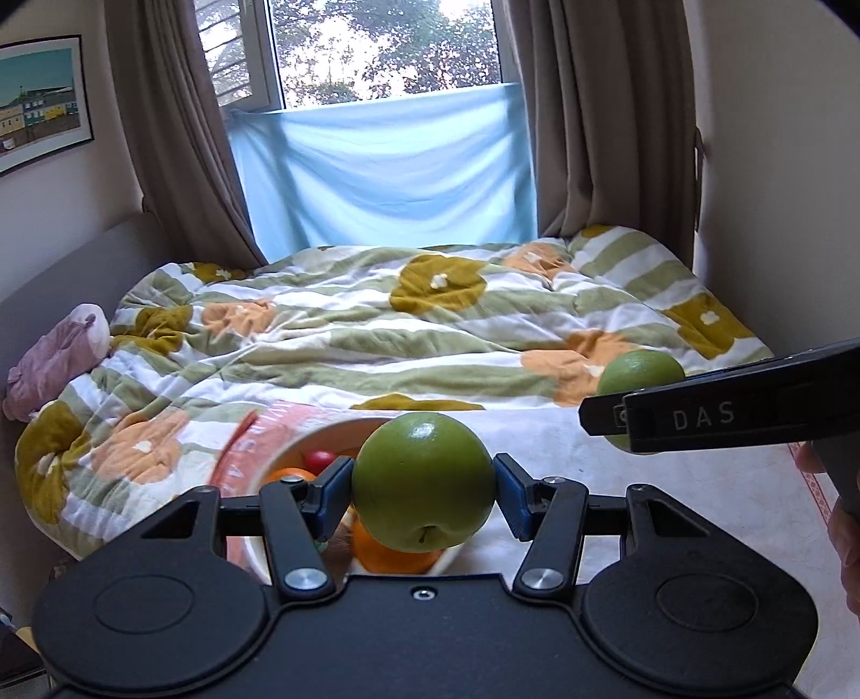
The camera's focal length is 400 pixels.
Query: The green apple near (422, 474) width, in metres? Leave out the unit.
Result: 0.048
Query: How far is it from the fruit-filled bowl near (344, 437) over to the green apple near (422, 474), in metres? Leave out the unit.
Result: 0.277
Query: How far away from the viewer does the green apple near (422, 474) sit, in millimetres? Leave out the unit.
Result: 122
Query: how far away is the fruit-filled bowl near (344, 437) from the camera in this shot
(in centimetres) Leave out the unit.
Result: 38.6
